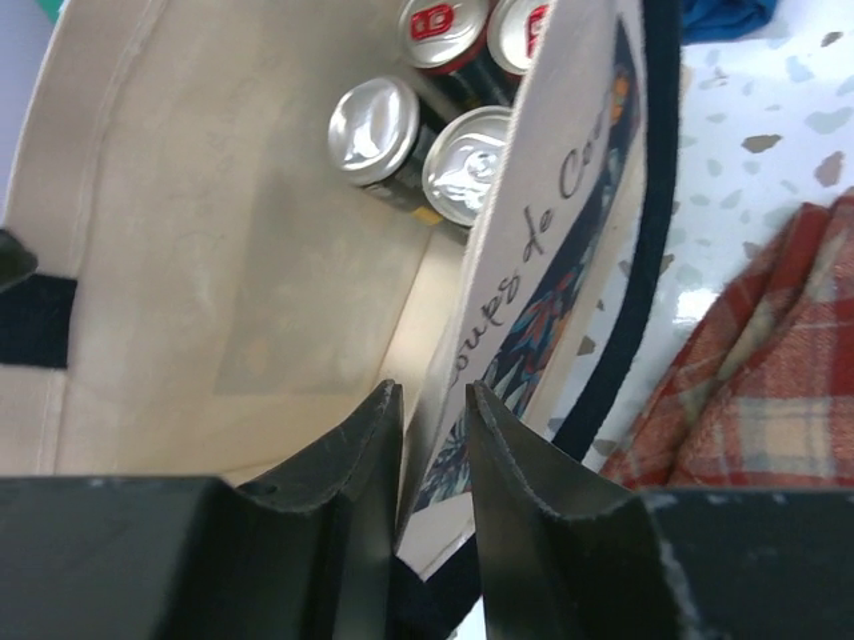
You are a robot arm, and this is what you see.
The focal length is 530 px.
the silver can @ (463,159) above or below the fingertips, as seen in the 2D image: Above.
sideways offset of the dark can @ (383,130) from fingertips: Left 2.5cm.
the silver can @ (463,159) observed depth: 23.5cm.
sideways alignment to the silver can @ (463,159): Right 1.3cm.
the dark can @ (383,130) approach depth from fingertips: 15.4cm.
